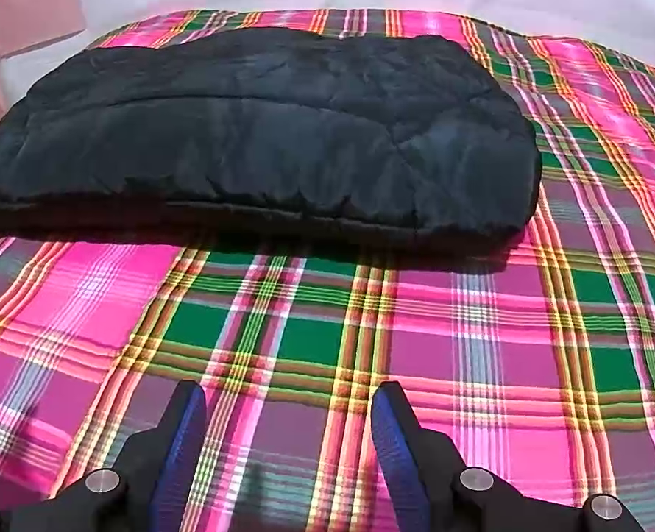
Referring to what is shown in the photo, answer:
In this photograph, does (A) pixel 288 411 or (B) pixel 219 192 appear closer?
(A) pixel 288 411

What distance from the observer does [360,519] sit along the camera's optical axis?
189 mm

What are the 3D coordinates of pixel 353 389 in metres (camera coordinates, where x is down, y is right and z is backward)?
(0.068, 0.015, -0.245)

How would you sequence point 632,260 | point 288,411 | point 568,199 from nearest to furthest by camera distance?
point 288,411 → point 632,260 → point 568,199

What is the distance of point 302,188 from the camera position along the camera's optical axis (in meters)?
0.281

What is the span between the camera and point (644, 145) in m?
0.492

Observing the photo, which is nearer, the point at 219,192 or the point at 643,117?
the point at 219,192

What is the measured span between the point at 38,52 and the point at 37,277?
39.68 inches

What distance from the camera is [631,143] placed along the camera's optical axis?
0.494 m

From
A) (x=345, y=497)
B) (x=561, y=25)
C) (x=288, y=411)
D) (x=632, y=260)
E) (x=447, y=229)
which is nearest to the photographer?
(x=345, y=497)

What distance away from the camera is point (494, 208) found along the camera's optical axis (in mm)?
282

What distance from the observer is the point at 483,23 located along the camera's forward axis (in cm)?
75.5

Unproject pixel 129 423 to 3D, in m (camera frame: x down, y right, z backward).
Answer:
(0.086, -0.107, -0.221)

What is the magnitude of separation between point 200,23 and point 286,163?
0.669 m

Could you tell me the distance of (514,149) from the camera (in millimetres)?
295

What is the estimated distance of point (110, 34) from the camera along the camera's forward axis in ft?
2.592

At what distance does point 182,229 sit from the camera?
0.349 m

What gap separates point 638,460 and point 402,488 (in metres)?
0.213

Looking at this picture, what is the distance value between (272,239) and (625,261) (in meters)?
0.295

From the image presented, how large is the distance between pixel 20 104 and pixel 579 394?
557 mm

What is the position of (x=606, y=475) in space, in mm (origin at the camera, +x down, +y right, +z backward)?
(113, 159, -199)

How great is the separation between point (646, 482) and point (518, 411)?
97 mm

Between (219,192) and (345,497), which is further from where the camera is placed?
(219,192)
